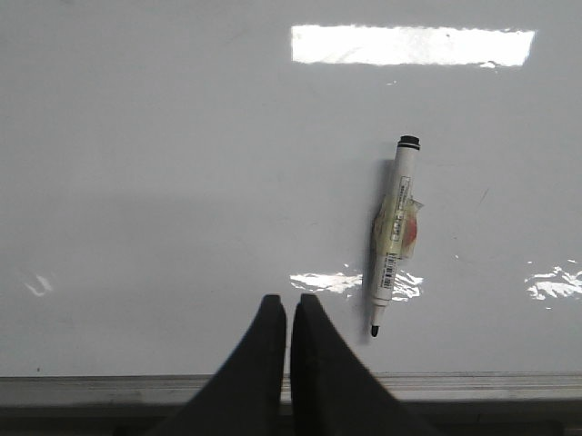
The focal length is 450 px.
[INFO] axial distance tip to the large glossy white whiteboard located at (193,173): 21.3 cm
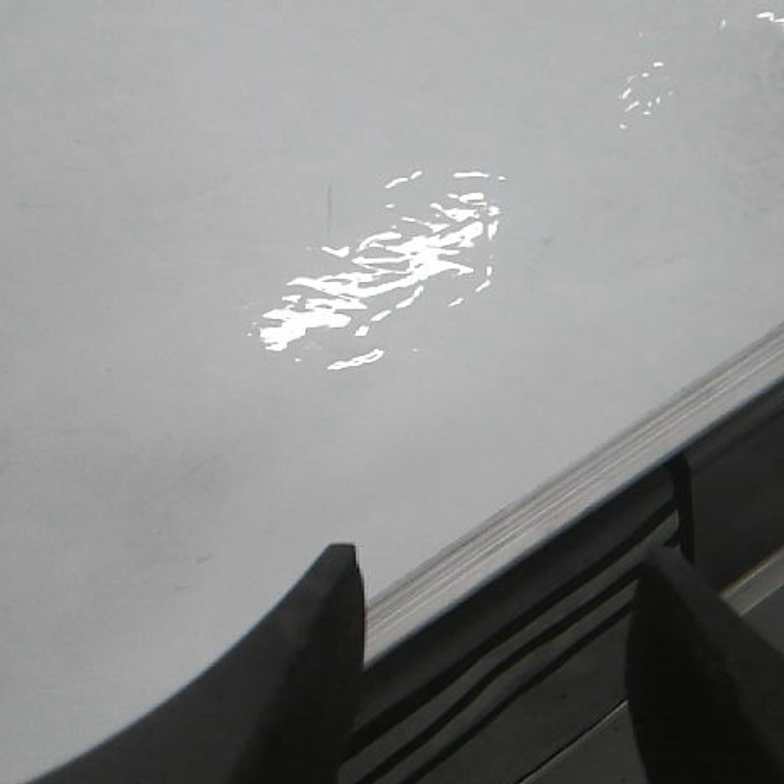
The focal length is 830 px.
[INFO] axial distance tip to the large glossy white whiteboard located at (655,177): 22.6 cm
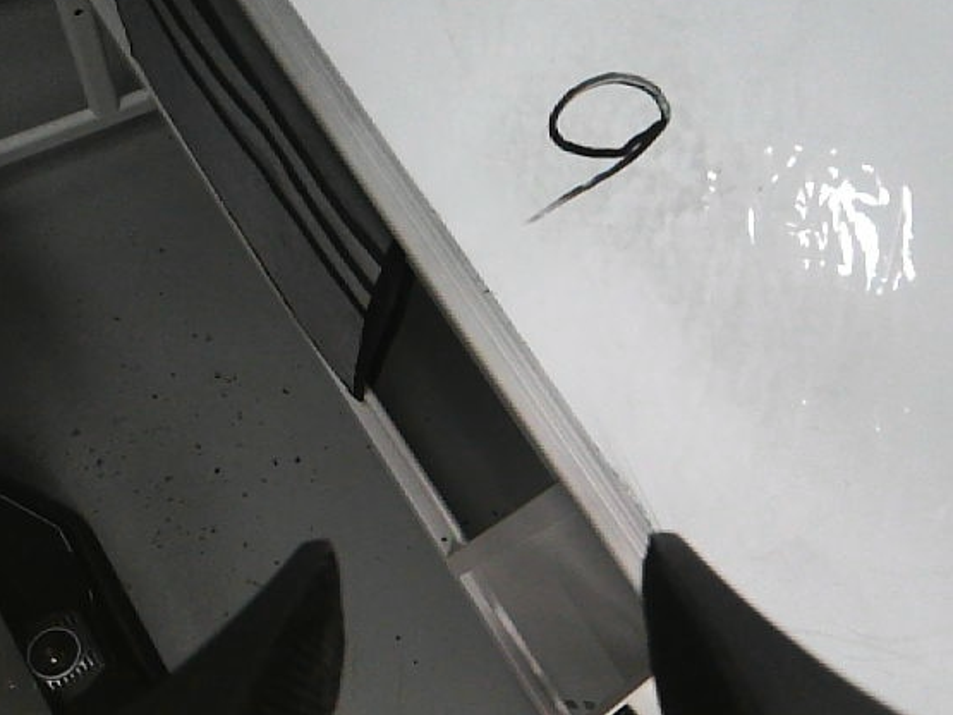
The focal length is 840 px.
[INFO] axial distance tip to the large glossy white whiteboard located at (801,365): 16.3 cm
